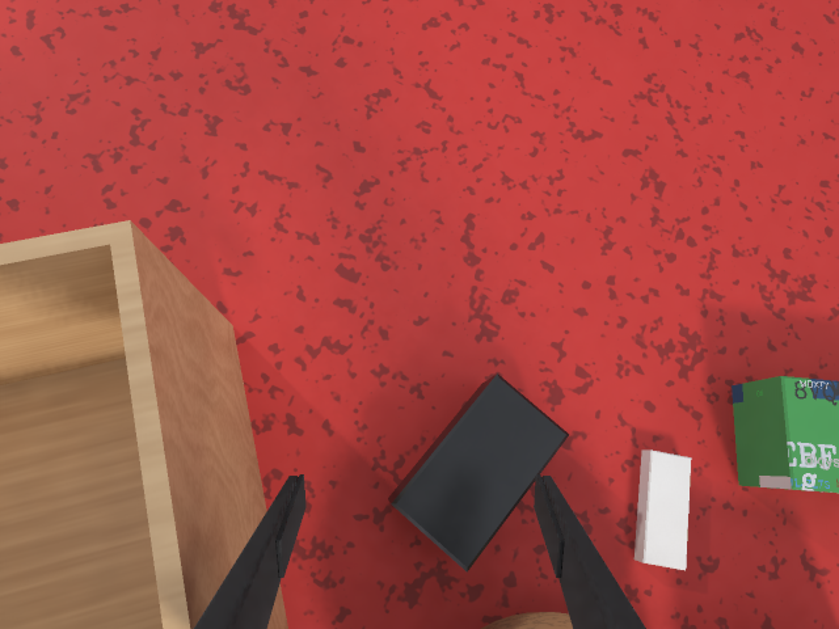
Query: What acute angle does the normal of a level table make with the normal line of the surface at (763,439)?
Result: ~90 degrees
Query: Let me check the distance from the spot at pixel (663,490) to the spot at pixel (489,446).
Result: ~8.1 cm
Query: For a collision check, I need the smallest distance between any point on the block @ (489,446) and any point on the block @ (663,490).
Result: ~4.2 cm
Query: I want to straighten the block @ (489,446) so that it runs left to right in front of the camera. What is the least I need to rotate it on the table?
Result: ~50 degrees
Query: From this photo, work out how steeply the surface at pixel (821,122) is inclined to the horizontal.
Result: ~0 degrees
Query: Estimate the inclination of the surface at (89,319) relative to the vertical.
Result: ~0 degrees
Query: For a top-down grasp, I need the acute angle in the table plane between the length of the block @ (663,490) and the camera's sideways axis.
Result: ~80 degrees
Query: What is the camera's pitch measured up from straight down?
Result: ~16 degrees
